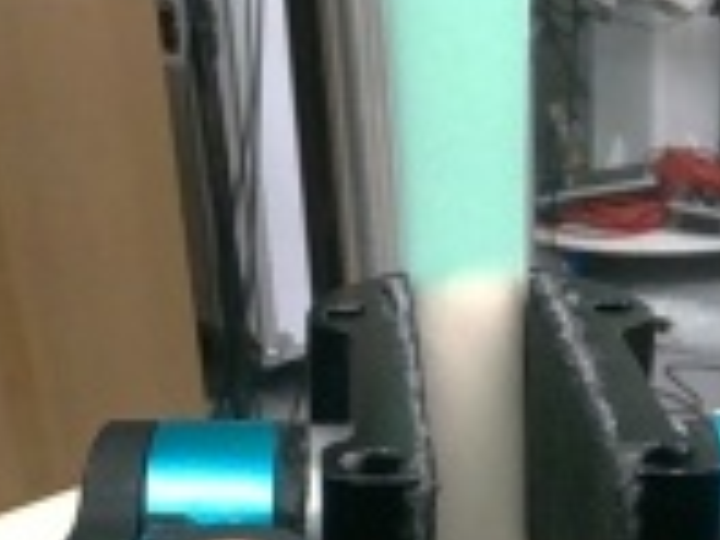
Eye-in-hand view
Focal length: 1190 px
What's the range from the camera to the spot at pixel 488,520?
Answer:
approx. 10.5 cm
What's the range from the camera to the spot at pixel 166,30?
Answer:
approx. 209.1 cm
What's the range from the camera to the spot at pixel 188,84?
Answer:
approx. 208.0 cm
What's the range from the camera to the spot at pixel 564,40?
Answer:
approx. 304.0 cm
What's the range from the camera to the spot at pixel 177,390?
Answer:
approx. 212.4 cm
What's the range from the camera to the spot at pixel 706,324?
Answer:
approx. 250.5 cm
